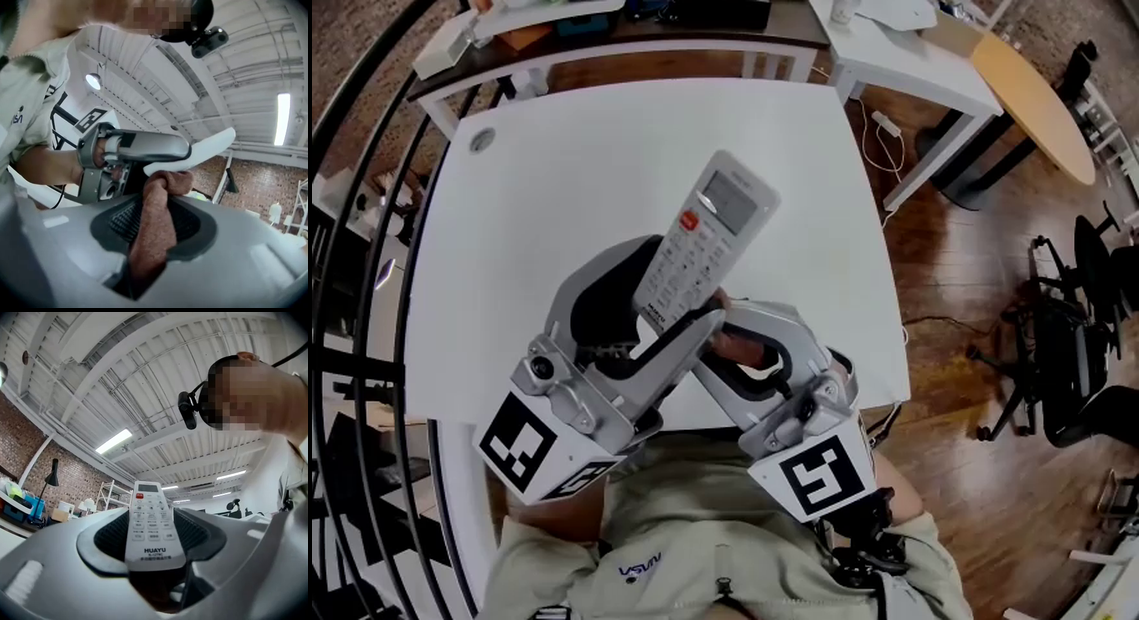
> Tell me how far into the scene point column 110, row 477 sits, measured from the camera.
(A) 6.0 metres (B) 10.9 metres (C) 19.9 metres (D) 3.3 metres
(D)
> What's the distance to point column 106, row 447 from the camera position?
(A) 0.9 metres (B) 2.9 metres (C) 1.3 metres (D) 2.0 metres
(D)
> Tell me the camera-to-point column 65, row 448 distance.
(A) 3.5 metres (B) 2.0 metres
(B)
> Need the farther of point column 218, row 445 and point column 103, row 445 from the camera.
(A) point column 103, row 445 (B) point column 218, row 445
(B)
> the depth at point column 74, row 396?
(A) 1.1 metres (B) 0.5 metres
(A)
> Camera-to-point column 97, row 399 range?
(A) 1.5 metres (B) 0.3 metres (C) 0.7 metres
(A)
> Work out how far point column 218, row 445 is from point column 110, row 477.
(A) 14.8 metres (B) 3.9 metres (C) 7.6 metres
(B)
